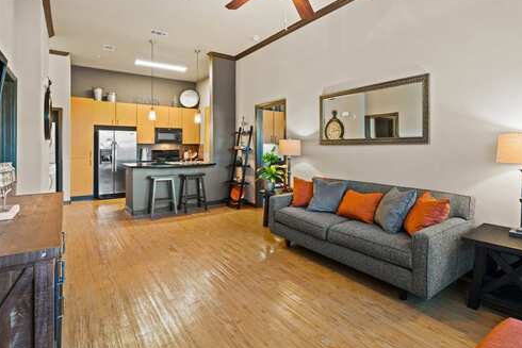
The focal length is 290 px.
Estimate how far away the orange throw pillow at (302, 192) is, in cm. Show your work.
Opposite edges: (300, 178), (300, 207)
Actual size ~ 39.0 cm
Size in pixels = 207 - 178 = 29 px
Depth = focal length * actual size / size in pixels = 290 * 39.0 / 29 = 390.0 cm
